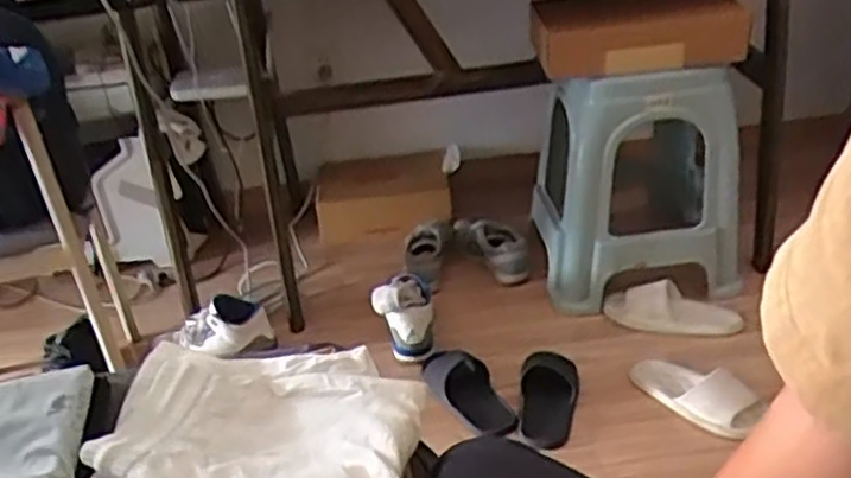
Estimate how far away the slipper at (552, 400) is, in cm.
153.9
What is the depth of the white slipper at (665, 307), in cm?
169.1
